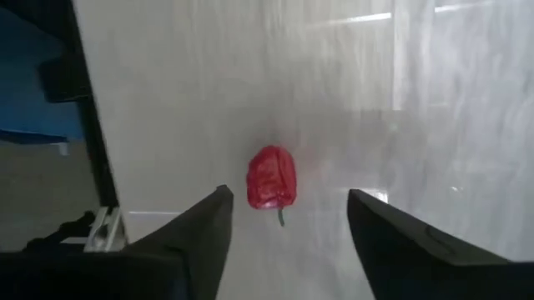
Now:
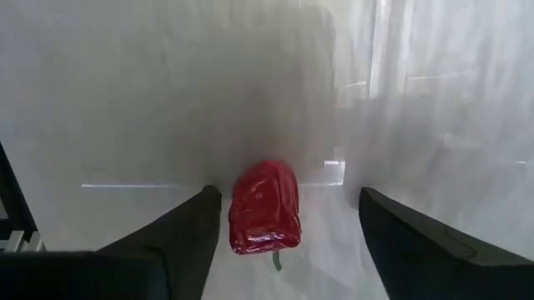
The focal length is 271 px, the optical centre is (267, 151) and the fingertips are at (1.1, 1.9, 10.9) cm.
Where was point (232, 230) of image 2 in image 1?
[249, 189]
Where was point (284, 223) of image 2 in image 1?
[284, 185]
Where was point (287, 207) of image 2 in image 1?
[283, 175]
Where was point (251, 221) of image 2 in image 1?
[262, 183]
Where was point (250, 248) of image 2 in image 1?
[261, 203]
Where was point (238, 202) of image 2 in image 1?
[253, 170]
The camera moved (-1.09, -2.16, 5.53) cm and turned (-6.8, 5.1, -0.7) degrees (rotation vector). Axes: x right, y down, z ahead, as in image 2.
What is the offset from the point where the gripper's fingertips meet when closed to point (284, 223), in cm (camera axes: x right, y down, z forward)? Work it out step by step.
Same point in image 1: (284, 185)
Lens distortion: small
Without the rotation = (284, 185) rotated by (6.8, -5.1, 0.7) degrees = (260, 153)
Disparity in y = 153 − 223 = -70 px
Pixels from centre = 153 − 151 = 2 px
Depth = (focal length × move down − pixels from centre × move ahead) / disparity = (271 × (-2.16) − 2 × 5.53) / (-70) = (-585.36 − 11.06) / (-70) = -596.42 / (-70) = 8.5 cm
Right of the camera = (x − centre x) × depth / focal length = (284 − 267) × 8.5 / 271 = 0.5 cm
Down from the camera = (y − centre y) × depth / focal length = (223 − 151) × 8.5 / 271 = 2.3 cm
From the fingertips = (right, down, depth) − fingertips = (0.5, 2.3, 8.5) − (1.1, 1.9, 10.9) = (-0.6, 0.4, -2.4) cm
Would closing now pinch that exact spot? yes
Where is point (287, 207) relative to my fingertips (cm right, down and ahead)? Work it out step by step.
Same point in image 1: (283, 175)
Lens distortion: small
Without the rotation = (283, 175) rotated by (6.8, -5.1, 0.7) degrees = (259, 143)
Disparity in y = 143 − 207 = -64 px
Pixels from centre = 143 − 151 = -8 px
Depth = (focal length × move down − pixels from centre × move ahead) / disparity = (271 × (-2.16) − (-8) × 5.53) / (-64) = (-585.36 − (-44.24)) / (-64) = -541.12 / (-64) = 8.5 cm
Right of the camera = (x − centre x) × depth / focal length = (287 − 267) × 8.5 / 271 = 0.6 cm
Down from the camera = (y − centre y) × depth / focal length = (207 − 151) × 8.5 / 271 = 1.8 cm
From the fingertips = (right, down, depth) − fingertips = (0.6, 1.8, 8.5) − (1.1, 1.9, 10.9) = (-0.5, -0.1, -2.4) cm
Would closing now pinch that exact spot? yes
